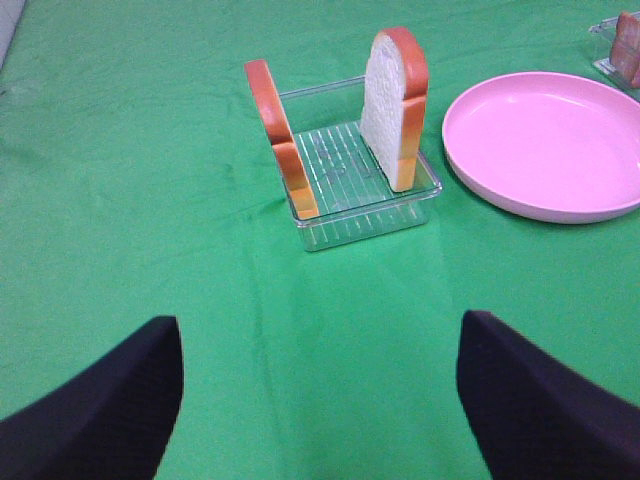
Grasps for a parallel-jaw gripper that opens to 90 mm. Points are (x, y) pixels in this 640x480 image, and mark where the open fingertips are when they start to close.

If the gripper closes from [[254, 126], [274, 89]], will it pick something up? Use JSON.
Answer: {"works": false, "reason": "too_narrow"}

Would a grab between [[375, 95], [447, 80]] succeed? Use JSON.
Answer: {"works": true}

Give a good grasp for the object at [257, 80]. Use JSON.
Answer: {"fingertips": [[231, 128], [308, 112]]}

